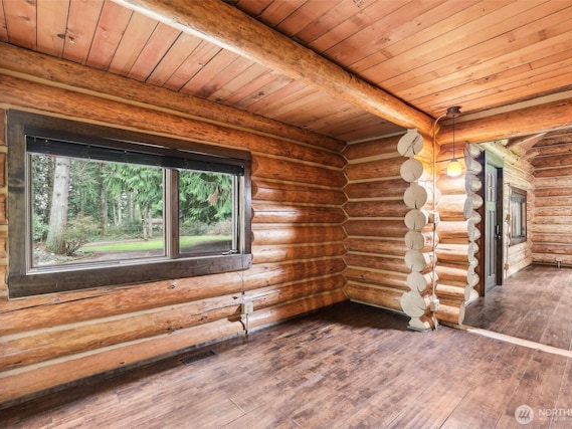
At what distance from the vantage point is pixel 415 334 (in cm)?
352

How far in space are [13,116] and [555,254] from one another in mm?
11432

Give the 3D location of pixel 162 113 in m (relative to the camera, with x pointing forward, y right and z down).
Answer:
(2.90, -1.23, -1.01)

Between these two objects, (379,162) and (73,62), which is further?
(379,162)

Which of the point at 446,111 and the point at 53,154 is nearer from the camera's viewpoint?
the point at 53,154

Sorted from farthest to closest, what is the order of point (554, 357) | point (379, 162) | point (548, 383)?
point (379, 162), point (554, 357), point (548, 383)

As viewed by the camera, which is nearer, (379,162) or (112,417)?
(112,417)

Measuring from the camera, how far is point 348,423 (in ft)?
6.64

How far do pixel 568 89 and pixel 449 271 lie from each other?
2354mm

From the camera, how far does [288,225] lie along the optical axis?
4067 mm

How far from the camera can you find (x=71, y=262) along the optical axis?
8.54 ft

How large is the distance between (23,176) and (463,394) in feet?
12.6

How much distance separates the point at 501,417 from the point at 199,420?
2137mm

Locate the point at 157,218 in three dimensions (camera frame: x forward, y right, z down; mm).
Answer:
(3089, -1366, 42)

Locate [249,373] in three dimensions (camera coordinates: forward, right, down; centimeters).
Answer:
(265, -33, 144)

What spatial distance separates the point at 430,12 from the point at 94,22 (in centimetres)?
221

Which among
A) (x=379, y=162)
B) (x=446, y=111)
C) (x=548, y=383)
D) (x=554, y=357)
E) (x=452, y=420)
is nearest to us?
(x=452, y=420)

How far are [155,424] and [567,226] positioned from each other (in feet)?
34.4

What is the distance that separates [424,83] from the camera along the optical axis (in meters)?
2.88

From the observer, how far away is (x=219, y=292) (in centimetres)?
335

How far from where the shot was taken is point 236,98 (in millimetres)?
3168

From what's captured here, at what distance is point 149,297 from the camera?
9.28ft

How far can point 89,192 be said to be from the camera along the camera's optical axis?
2.73 meters
